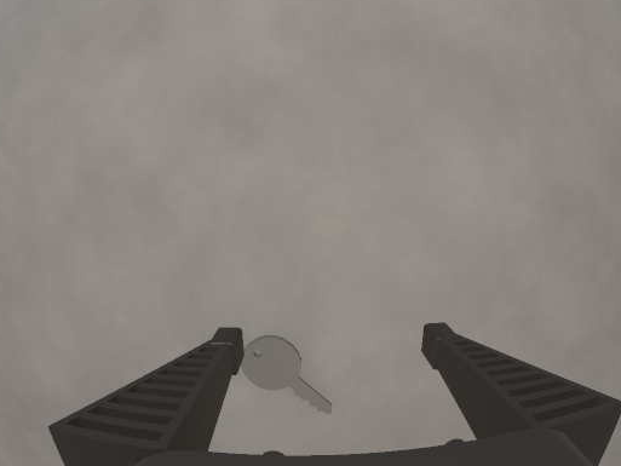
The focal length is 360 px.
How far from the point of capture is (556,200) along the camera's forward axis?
15.3 centimetres

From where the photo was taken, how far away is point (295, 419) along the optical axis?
165 mm

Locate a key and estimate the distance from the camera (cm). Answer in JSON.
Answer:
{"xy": [280, 369], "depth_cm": 15.8}

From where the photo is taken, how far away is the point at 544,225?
0.507ft

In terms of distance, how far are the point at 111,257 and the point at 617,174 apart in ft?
0.903

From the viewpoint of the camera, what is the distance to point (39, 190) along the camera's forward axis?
0.147m

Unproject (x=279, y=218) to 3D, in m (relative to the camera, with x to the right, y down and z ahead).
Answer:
(-0.013, -0.006, 0.152)

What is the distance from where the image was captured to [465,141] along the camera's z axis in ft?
0.488

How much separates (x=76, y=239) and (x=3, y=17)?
0.501ft

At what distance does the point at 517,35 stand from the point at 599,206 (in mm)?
102

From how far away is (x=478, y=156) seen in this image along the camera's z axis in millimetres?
150

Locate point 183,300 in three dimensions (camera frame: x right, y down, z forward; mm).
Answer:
(-59, 31, 156)

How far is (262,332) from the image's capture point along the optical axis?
15.8cm

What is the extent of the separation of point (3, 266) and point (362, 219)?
19.9 cm

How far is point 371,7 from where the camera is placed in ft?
0.458
